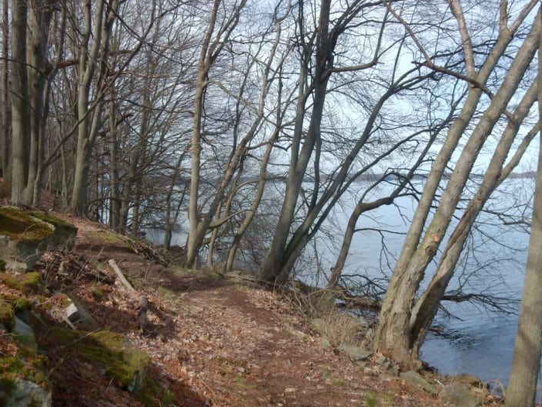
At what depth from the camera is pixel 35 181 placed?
1061cm

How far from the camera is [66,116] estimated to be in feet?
61.4

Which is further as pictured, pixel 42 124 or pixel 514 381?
pixel 42 124

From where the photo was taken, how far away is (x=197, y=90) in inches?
504

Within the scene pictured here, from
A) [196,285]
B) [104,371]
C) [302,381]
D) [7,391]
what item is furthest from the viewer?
[196,285]

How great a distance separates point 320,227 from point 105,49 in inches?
342

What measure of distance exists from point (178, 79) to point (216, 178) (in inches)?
210

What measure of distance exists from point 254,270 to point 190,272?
10.7m

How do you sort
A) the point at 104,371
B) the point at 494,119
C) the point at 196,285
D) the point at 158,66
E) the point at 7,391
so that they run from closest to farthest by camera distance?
1. the point at 7,391
2. the point at 104,371
3. the point at 494,119
4. the point at 196,285
5. the point at 158,66

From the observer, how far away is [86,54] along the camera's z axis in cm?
1257

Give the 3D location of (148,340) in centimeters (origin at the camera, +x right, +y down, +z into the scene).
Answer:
(-140, 156, 605)

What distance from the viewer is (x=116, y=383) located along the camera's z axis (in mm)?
4026

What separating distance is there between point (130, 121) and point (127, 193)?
2969 millimetres

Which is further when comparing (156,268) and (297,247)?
(297,247)

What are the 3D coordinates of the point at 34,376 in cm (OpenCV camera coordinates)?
(-133, 97, 296)

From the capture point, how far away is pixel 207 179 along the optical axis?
74.4 feet

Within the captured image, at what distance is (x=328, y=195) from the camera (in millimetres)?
13421

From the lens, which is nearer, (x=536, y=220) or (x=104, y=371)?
(x=104, y=371)

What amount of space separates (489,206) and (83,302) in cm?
1027

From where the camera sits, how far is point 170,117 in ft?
67.1

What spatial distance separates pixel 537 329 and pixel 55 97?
70.2ft

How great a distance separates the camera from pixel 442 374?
1089cm

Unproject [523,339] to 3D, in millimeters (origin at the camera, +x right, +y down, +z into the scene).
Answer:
(3144, 1689, 6705)
